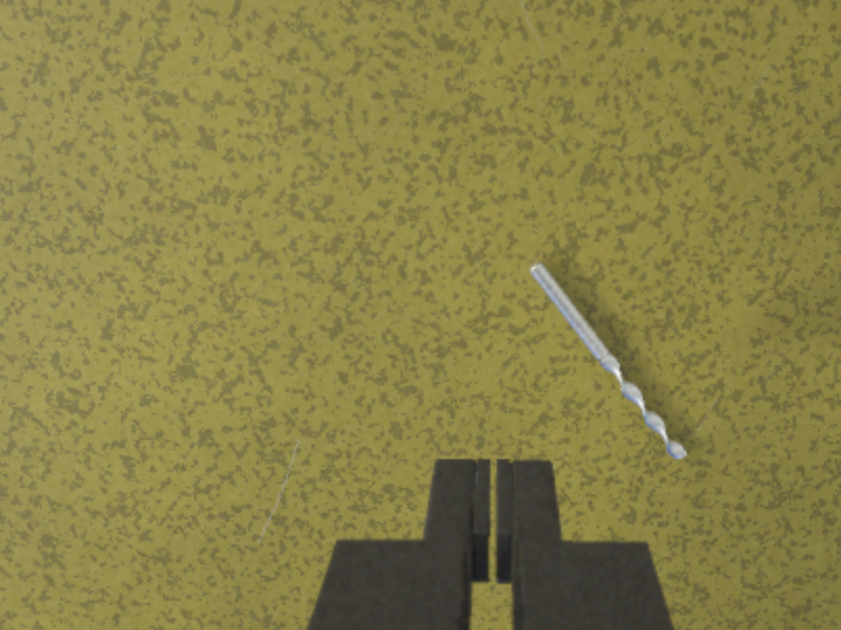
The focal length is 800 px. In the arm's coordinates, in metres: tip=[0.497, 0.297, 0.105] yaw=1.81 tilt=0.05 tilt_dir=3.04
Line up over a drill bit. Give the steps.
Drill bit: pixel (602, 353)
Spot straight below the gripper: (491, 412)
Error right in the image ~ 0.023 m
Error up in the image ~ 0.015 m
Image right, in the arm's axes = (cos(yaw), sin(yaw)) = (cos(1.81), sin(1.81)) = (-0.237, 0.972)
Image up, in the arm's axes = (-sin(yaw), cos(yaw)) = (-0.972, -0.237)
Move = error right * image right + error up * image up = 0.023 * (-0.237, 0.972) + 0.015 * (-0.972, -0.237) = (-0.020, 0.019) m
Target = tip + move = (0.497, 0.297) + (-0.020, 0.019) = (0.477, 0.316) m
Length of the move = sqrt((-0.020)**2 + 0.019**2) = 0.028 m
Lined up before the move (within 0.02 m)? 0.028 >= 0.02, so no
